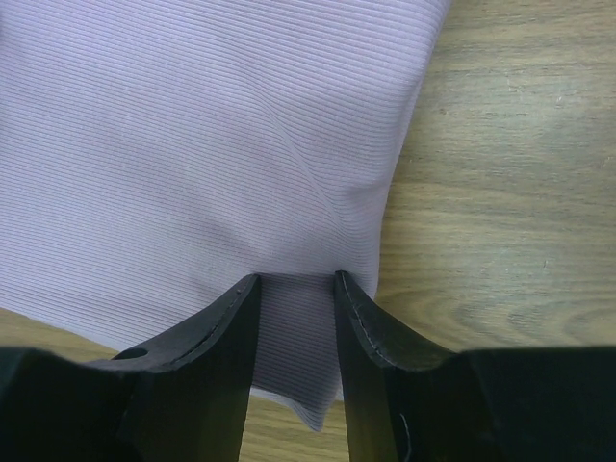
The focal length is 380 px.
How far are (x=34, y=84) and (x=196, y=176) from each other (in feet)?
0.25

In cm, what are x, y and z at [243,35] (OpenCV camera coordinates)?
(-2.2, -6.6, 12.6)

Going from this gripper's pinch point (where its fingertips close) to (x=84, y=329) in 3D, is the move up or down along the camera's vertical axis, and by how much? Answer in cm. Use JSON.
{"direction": "down", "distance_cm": 2.5}

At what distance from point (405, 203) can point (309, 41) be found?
68 mm

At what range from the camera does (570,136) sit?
13.0 centimetres

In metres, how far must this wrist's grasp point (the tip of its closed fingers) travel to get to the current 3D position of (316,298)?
0.01

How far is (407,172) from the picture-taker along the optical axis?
145mm

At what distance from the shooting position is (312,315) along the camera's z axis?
14.7cm

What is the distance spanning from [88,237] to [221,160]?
0.07 m

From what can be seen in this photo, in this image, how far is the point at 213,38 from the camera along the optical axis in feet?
0.43

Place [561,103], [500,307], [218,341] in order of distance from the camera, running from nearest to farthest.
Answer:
[218,341]
[561,103]
[500,307]

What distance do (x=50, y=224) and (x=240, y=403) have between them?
0.12m

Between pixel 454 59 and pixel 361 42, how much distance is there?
0.04m

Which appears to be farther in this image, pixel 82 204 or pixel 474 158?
pixel 82 204

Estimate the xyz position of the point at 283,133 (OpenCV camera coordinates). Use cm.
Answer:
(-0.9, -3.5, 13.1)

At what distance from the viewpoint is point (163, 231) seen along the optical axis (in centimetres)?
15.9

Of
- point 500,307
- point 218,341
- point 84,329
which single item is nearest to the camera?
point 218,341

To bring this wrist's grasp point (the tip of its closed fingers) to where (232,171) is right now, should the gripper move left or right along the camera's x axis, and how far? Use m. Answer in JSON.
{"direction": "left", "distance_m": 0.023}

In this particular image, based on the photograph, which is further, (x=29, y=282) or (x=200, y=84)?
(x=29, y=282)

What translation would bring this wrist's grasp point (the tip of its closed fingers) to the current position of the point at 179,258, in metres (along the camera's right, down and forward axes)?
(-0.049, -0.009, 0.010)

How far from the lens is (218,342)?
8.1cm

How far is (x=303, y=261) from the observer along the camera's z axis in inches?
5.78

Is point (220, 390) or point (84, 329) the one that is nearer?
point (220, 390)

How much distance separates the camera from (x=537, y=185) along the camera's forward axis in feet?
0.45

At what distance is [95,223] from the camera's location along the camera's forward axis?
16.3cm

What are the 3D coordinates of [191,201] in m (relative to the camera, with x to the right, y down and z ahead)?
(-0.047, -0.013, 0.150)

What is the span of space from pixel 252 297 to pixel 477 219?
0.09m
